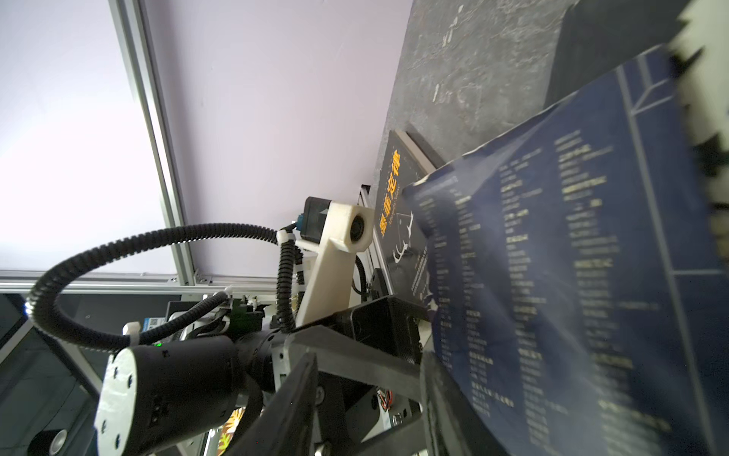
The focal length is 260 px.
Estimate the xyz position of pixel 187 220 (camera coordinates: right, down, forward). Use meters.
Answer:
(-0.406, 0.003, 0.573)

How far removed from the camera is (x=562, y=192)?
0.323 feet

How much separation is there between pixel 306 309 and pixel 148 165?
1.654ft

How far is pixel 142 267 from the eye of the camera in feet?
2.006

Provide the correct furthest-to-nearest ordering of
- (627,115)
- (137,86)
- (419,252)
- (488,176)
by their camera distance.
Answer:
(137,86)
(419,252)
(488,176)
(627,115)

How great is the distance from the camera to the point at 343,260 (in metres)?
0.189

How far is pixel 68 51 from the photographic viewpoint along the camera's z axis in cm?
37.9

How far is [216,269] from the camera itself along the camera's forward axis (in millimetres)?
679

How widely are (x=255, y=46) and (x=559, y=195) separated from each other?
1.571 ft

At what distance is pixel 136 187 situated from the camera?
0.499 m

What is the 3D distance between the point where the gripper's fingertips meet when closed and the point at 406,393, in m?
0.026

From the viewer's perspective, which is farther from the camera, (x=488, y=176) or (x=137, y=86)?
(x=137, y=86)

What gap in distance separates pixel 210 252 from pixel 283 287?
1.939 feet

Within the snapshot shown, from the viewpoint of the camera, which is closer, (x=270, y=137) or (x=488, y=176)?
(x=488, y=176)

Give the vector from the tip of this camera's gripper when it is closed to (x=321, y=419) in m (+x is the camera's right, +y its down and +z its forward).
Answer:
(-0.020, 0.034, 0.020)

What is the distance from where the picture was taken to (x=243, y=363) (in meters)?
0.180

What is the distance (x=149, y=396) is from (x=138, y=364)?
16 mm

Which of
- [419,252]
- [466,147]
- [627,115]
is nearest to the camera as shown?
[627,115]

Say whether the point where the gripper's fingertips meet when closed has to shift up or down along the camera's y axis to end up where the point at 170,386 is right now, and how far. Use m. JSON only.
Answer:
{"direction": "down", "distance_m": 0.037}

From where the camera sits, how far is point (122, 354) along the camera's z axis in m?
0.146

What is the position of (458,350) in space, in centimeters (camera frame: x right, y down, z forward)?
(5.3, 7.3, 15.2)

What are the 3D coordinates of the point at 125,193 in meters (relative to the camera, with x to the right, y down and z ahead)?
(-0.478, -0.048, 0.501)

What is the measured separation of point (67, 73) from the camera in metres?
0.393

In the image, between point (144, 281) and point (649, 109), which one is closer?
point (649, 109)

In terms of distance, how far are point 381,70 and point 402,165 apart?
0.240 m

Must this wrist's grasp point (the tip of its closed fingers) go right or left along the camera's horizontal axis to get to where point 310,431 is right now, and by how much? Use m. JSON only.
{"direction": "left", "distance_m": 0.019}

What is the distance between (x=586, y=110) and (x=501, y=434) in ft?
0.456
